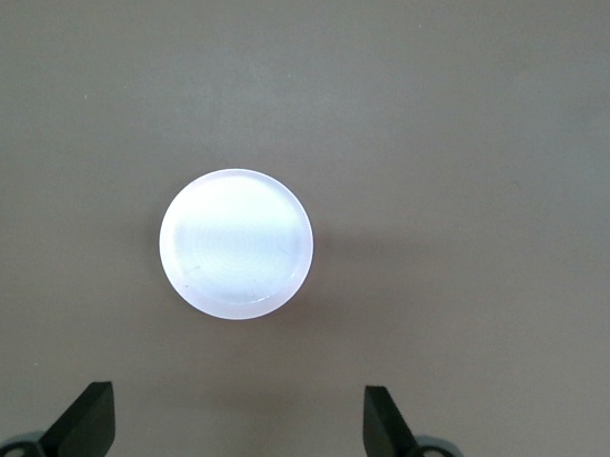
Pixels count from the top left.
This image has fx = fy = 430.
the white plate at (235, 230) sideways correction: 3 centimeters to the left
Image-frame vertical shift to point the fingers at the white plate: up
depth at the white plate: 52 centimeters
